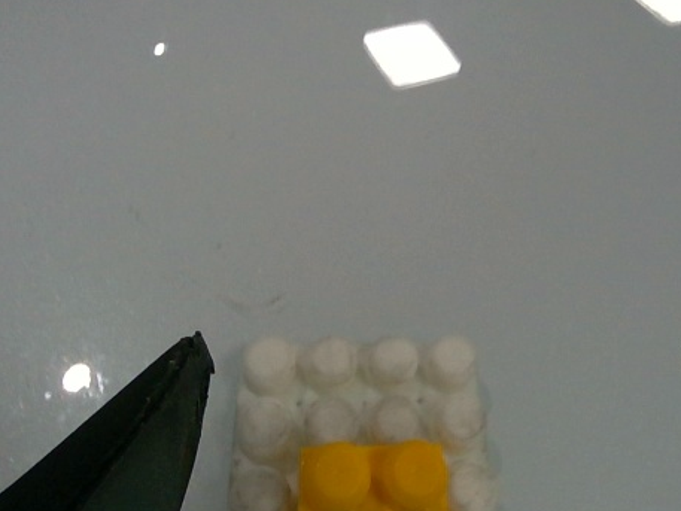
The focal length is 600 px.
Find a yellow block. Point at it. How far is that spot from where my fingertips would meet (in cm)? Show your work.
Where the fingertips would meet: at (432, 327), depth ≈ 10.2 cm
Yellow block: at (382, 490), depth ≈ 23.1 cm
Ahead = object depth - fingertip depth = 23.1 - 10.2 = 12.9 cm
Right of the fingertips ≈ -0.8 cm
Down from the fingertips ≈ 9.1 cm
Total distance = √(ahead² + right² + down²) = √(12.9² + (-0.8)² + 9.1²) = 15.8 cm
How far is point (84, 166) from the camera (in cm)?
39.0
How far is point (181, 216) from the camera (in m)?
0.37
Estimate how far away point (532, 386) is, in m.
0.33
